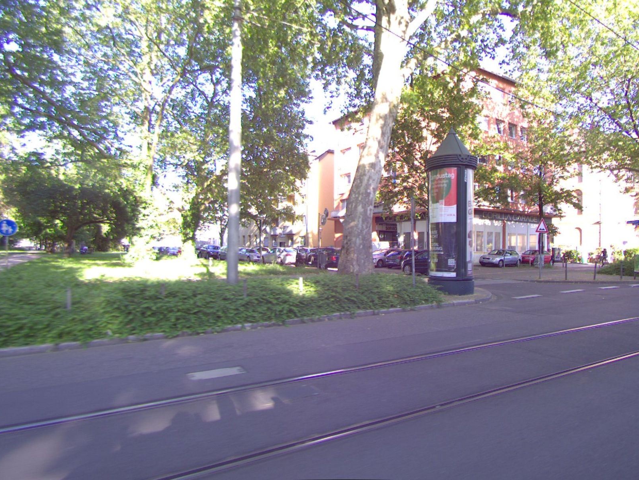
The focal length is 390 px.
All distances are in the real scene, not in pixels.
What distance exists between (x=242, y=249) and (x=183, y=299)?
2766cm

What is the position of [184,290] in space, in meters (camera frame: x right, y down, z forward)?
(-2.74, 1.00, 8.24)

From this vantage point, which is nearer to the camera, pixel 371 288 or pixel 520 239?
pixel 371 288

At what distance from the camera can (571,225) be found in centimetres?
4650

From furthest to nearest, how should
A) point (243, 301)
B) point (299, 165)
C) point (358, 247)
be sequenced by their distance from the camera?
point (299, 165), point (358, 247), point (243, 301)

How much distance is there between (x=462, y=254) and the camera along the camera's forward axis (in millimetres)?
12367

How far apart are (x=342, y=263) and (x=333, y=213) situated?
34.1 meters

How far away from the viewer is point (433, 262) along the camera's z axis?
12.8 metres

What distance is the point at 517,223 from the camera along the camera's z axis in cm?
3585

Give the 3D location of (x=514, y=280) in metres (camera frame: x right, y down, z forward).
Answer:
(8.98, 1.77, 17.55)

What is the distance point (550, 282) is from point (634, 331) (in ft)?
34.5

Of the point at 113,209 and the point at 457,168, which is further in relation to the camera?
the point at 113,209

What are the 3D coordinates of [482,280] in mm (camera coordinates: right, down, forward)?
(7388, 1762, 17313)

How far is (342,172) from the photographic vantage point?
46.2 meters

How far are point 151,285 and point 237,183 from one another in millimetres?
3327

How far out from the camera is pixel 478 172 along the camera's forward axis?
22.0m

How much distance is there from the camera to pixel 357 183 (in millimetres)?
12275

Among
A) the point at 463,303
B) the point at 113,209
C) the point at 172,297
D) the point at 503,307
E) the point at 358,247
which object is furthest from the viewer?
the point at 113,209

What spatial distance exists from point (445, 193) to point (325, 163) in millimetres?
42559

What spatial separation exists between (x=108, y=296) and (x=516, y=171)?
30622 millimetres

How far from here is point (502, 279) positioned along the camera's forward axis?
17877 millimetres

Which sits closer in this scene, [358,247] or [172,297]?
[172,297]

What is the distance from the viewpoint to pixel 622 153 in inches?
1075
